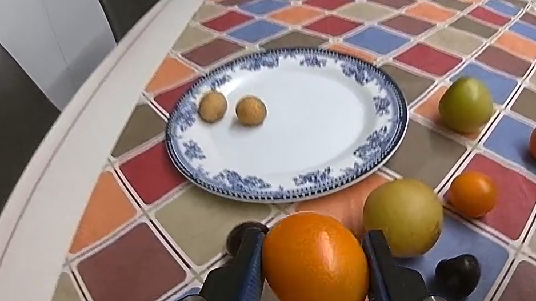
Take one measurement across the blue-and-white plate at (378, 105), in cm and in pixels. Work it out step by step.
Physical size ≈ 21.5 cm
Edge pixels: (164, 139), (407, 112)
Size in pixels = √((407 - 164)² + (139 - 112)²) = 244 px
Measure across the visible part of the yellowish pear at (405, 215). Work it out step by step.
Physical size ≈ 4.8 cm
Edge pixels: (374, 189), (436, 242)
Size in pixels = √((436 - 374)² + (242 - 189)²) = 82 px
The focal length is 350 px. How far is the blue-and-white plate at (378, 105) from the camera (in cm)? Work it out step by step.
Depth = focal length · physical size / size in pixels = 350 · 21.5 / 244 = 30.8 cm
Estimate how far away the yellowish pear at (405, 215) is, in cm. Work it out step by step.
Depth = focal length · physical size / size in pixels = 350 · 4.8 / 82 = 20.5 cm
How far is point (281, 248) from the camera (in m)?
0.101
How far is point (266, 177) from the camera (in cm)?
26.0
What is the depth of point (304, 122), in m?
0.313
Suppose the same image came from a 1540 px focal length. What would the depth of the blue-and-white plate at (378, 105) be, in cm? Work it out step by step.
Depth = focal length · physical size / size in pixels = 1540 · 21.5 / 244 = 135.7 cm
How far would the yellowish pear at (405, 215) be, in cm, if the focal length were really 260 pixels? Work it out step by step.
Depth = focal length · physical size / size in pixels = 260 · 4.8 / 82 = 15.2 cm
